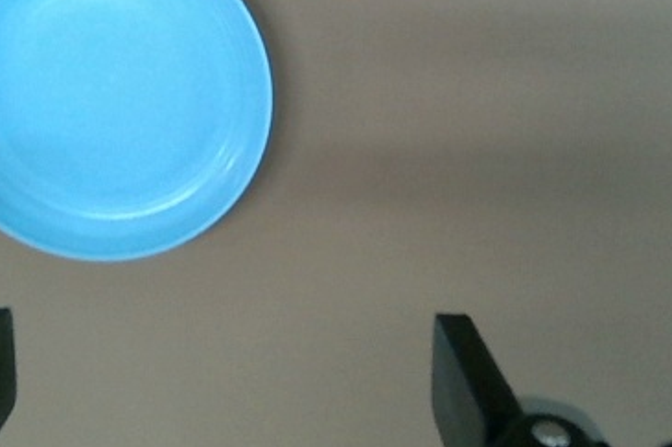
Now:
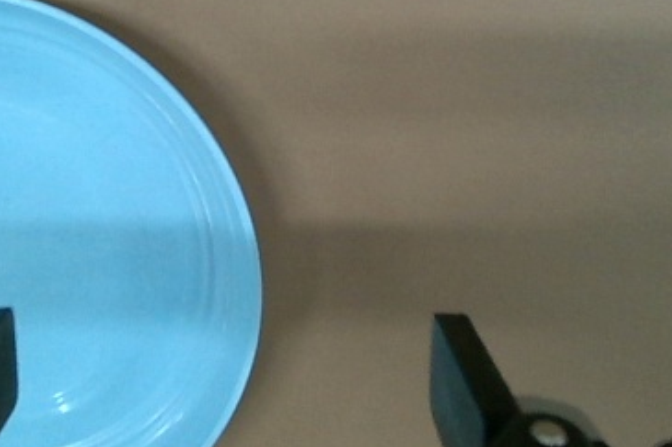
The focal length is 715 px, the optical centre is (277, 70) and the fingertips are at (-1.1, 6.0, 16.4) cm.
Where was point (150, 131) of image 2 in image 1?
[211, 12]
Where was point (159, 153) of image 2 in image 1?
[216, 28]
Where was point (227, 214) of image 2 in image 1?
[257, 72]
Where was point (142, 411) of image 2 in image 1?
[192, 191]
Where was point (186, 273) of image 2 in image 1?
[228, 107]
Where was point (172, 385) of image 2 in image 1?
[204, 178]
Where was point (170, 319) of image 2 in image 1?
[215, 136]
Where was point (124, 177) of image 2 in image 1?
[193, 42]
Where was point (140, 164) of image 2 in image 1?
[204, 34]
